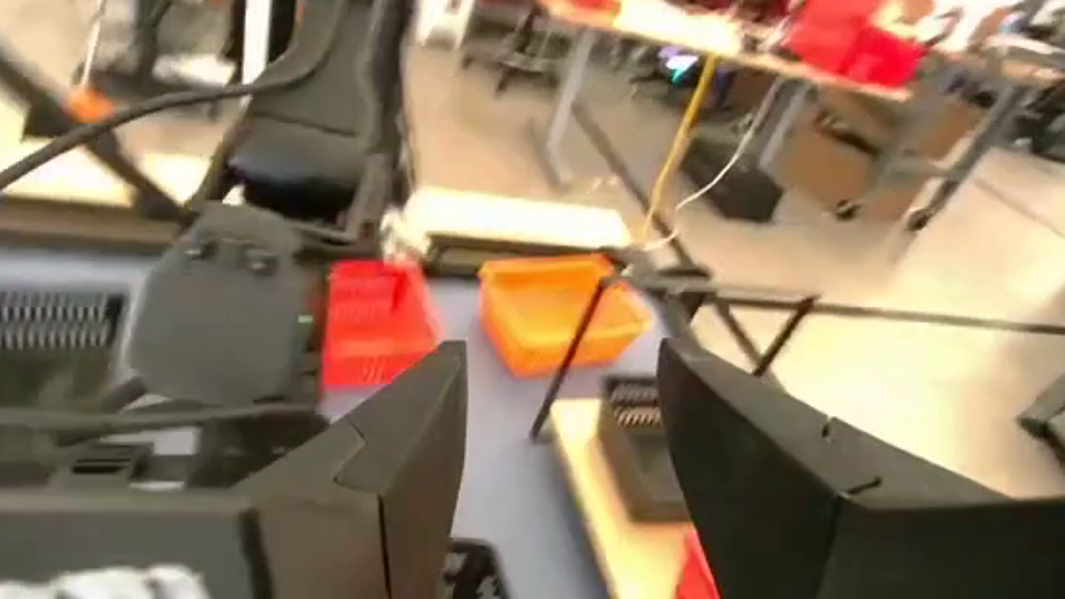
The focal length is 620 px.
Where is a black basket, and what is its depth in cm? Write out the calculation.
Pixel: (628, 423)
Edges: (619, 376), (655, 522)
Size in the image = √((655 − 619)² + (522 − 376)²) = 150 px
True size ≈ 10.6 cm
Depth = focal length × true size ÷ size in the image = 620 × 10.6 ÷ 150 = 43.8 cm
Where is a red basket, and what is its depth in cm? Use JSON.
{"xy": [390, 311], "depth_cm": 61.1}
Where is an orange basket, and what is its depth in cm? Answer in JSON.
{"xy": [540, 290], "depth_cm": 68.7}
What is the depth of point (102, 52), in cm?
225.7
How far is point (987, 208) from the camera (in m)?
4.042
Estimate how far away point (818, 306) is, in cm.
248.2
